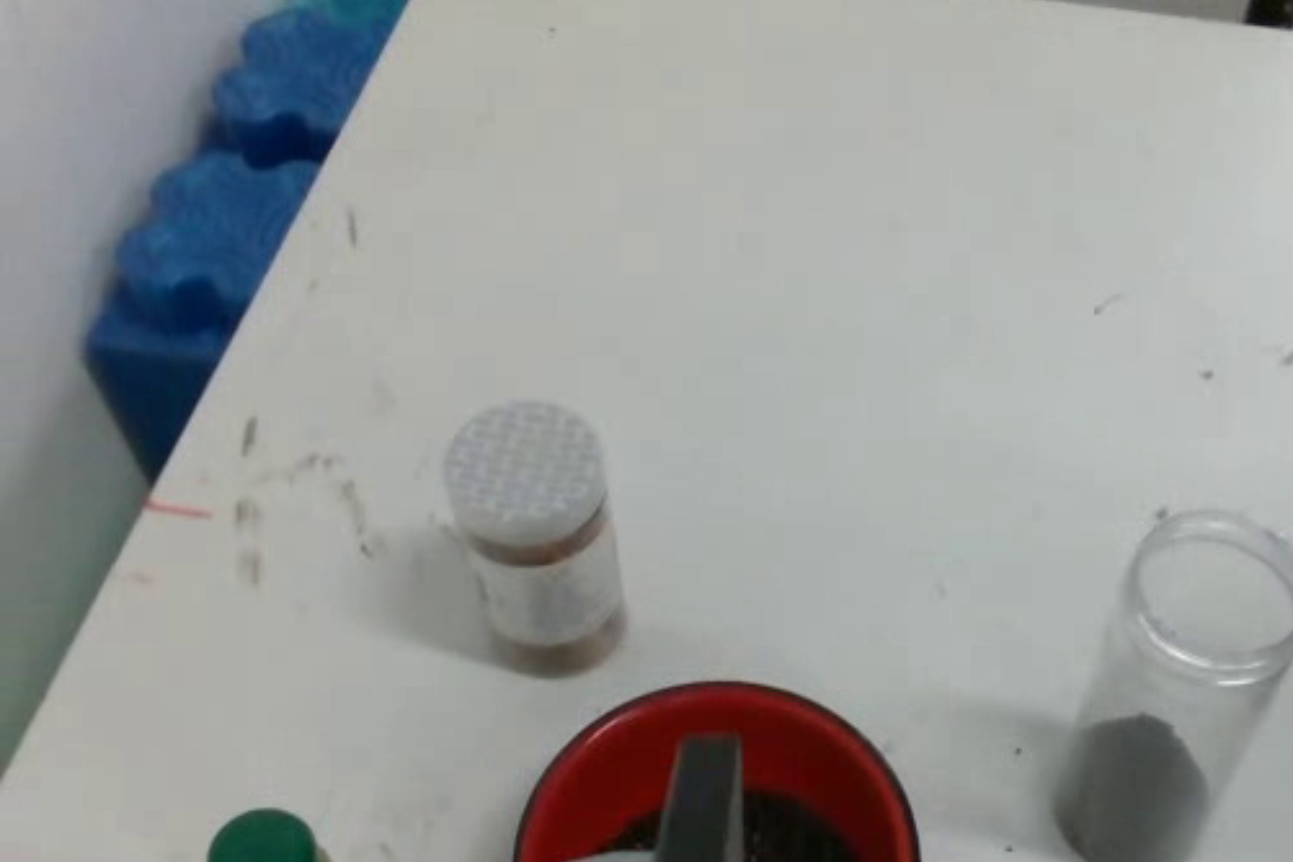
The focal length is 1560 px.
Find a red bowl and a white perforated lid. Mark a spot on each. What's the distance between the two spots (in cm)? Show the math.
Red bowl: pixel (806, 752), depth ≈ 65.0 cm
White perforated lid: pixel (525, 463), depth ≈ 63.8 cm
Offset in the image plane ≈ 16.6 cm
Depth offset = 65.0 - 63.8 = 1.2 cm
Total distance = sqrt(offset in the image plane^2 + depth offset^2) = sqrt(16.6^2 + 1.2^2) = 16.6 cm
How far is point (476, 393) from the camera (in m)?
0.814
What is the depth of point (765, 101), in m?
0.948
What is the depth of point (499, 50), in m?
0.969
